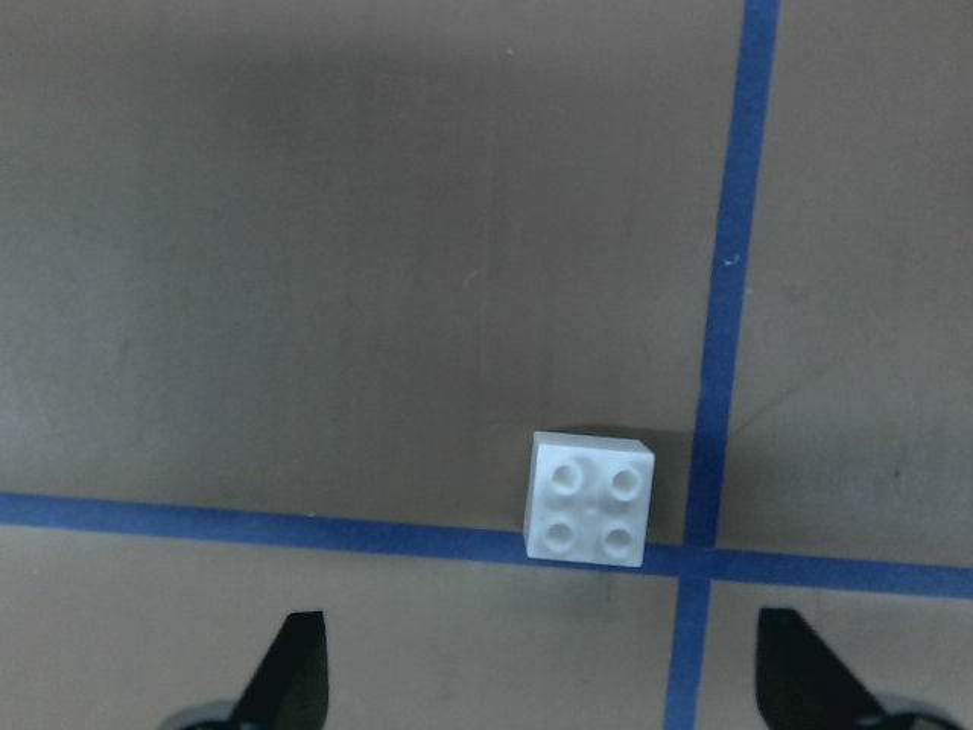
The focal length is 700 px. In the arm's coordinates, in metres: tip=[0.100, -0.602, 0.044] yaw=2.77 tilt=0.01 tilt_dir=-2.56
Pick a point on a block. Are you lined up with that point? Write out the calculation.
Block: pixel (589, 493)
Where the gripper would land: (534, 563)
Error right in the picture ≈ 0.015 m
Error up in the picture ≈ 0.020 m
Picture right, in the arm's axes = (cos(yaw), sin(yaw)) = (cos(2.77), sin(2.77)) = (-0.932, 0.363)
Picture up, in the arm's axes = (-sin(yaw), cos(yaw)) = (-0.363, -0.932)
Move = error right × picture right + error up × picture up = 0.015 × (-0.932, 0.363) + 0.020 × (-0.363, -0.932) = (-0.021, -0.013) m
New position = tip + move = (0.100, -0.602) + (-0.021, -0.013) = (0.079, -0.615) m
Distance to move = √((-0.021)² + (-0.013)²) = 0.025 m
Lined up (within 0.02 m)? 0.025 ≥ 0.02, so no
